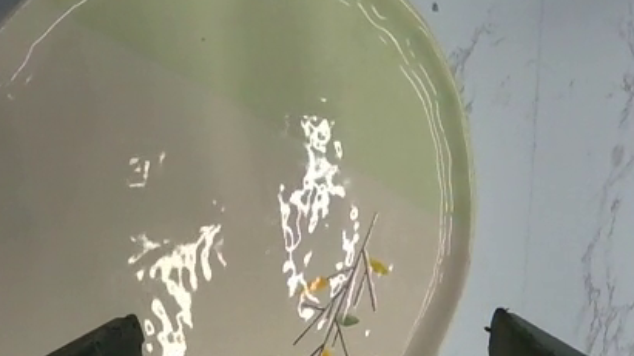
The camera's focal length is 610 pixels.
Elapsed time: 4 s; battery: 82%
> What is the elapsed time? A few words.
4 s
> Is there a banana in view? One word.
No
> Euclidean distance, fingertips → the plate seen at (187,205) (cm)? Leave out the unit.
7.9
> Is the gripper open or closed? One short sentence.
The gripper is open.
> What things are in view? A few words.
Plate, marbled surface, two gripper fingers
